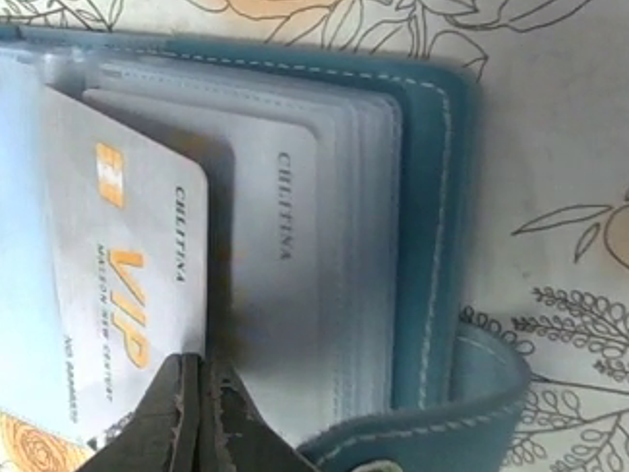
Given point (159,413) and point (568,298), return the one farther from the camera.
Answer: Point (568,298)
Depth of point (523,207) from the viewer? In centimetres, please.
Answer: Roughly 12.8 cm
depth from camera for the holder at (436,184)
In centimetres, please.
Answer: Roughly 13.0 cm
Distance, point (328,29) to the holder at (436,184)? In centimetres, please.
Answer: Roughly 3.0 cm
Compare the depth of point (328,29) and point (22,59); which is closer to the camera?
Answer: Point (328,29)
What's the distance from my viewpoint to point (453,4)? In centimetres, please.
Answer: Roughly 12.3 cm
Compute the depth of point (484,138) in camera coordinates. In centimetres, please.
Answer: Roughly 12.7 cm
